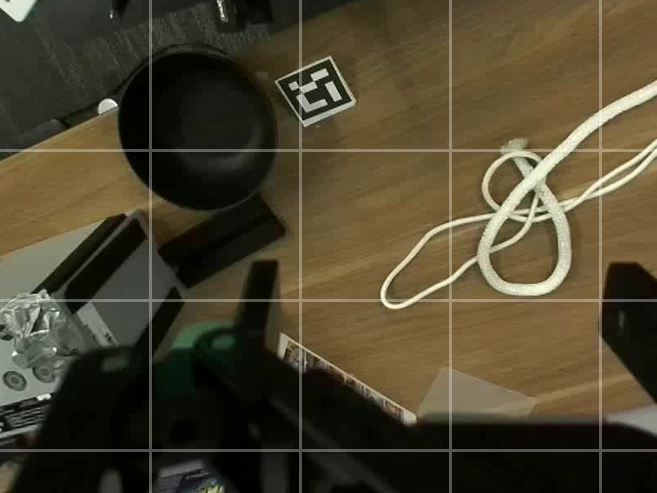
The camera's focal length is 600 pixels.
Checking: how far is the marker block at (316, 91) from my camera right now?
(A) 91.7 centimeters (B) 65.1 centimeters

B

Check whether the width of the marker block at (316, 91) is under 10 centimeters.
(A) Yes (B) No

A

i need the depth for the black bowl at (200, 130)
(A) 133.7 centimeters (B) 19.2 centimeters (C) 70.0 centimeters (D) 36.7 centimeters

C

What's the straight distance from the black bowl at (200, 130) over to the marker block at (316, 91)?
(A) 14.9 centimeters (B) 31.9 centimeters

A

